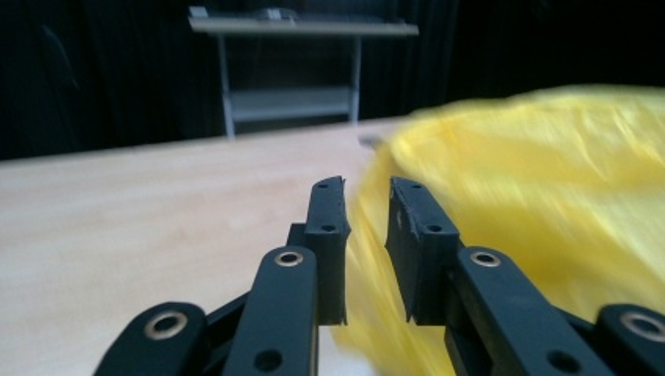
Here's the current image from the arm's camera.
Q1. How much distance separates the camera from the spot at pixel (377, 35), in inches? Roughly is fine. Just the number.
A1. 63

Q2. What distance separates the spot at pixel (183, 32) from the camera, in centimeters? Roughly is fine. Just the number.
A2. 172

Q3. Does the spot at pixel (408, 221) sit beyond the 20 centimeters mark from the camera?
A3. no

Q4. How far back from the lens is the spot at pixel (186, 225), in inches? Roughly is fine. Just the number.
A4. 13

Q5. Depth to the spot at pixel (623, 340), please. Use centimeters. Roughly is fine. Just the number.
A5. 5

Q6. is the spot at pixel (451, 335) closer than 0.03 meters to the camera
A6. no

